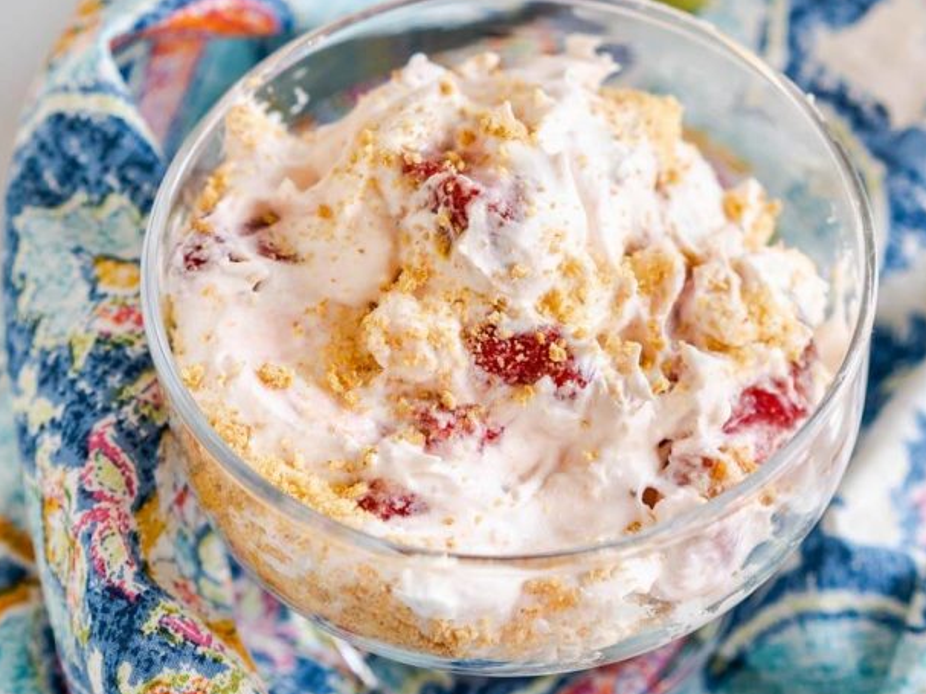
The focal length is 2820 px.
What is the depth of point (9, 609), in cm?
42.7
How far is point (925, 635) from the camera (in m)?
0.427
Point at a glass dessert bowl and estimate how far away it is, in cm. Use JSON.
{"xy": [510, 339], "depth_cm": 38.6}
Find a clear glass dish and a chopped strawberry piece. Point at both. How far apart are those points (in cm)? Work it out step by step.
Clear glass dish: pixel (578, 583), depth ~ 37.2 cm
Chopped strawberry piece: pixel (527, 356), depth ~ 38.5 cm
Difference in the image plane ~ 3.0 cm
Depth difference = 38.5 - 37.2 = 1.3 cm
Straight-line distance = sqrt(difference in the image plane**2 + depth difference**2) = sqrt(3.0**2 + 1.3**2) = 3.3 cm
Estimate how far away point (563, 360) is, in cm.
38.4
